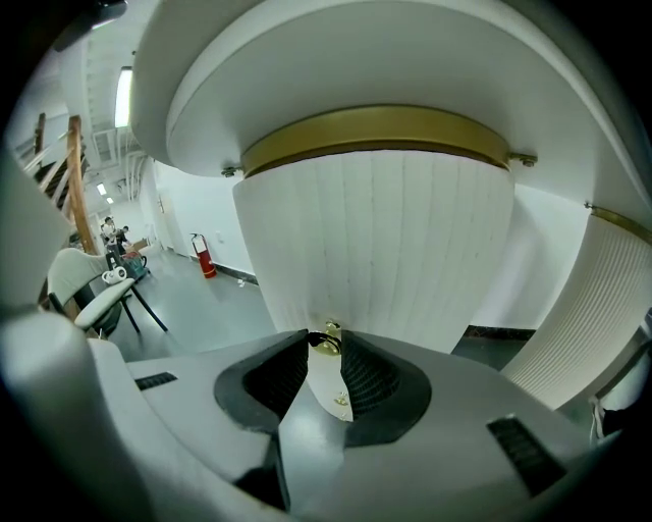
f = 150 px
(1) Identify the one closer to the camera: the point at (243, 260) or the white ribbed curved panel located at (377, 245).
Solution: The white ribbed curved panel located at (377, 245).
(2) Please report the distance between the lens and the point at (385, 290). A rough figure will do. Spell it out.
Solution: Ten centimetres.
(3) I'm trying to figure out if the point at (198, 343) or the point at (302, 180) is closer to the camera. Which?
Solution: The point at (302, 180).
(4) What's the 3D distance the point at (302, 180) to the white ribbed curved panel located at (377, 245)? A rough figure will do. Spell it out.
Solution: Six centimetres.
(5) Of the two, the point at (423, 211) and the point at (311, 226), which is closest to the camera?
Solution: The point at (423, 211).
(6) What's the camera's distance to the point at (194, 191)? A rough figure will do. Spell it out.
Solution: One hundred fifteen centimetres.
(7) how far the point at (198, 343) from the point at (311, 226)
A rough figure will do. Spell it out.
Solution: One hundred nine centimetres.
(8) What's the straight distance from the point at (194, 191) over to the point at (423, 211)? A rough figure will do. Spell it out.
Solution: One hundred eighty-two centimetres.
